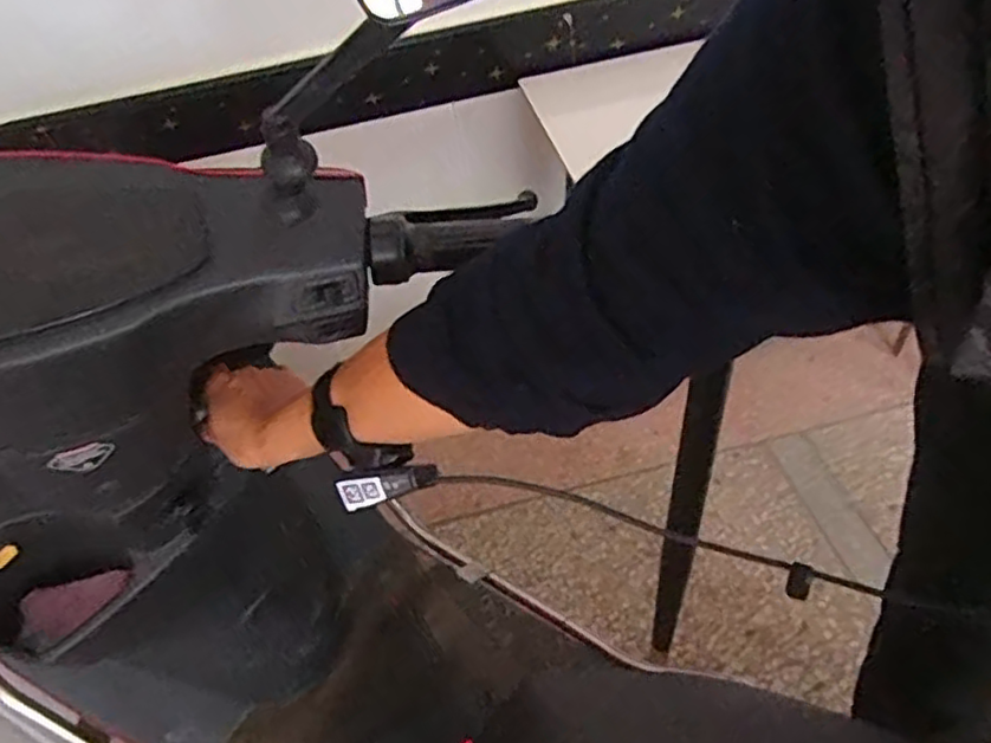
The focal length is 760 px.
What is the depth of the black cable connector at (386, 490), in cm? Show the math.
Edges: (338, 497), (438, 469)
True span ≈ 7.4 cm
Span in the image = sqrt((438 - 338)^2 + (497 - 469)^2) = 104 px
Distance from the camera = focal length * true span / span in the image = 760 * 7.4 / 104 = 54.1 cm
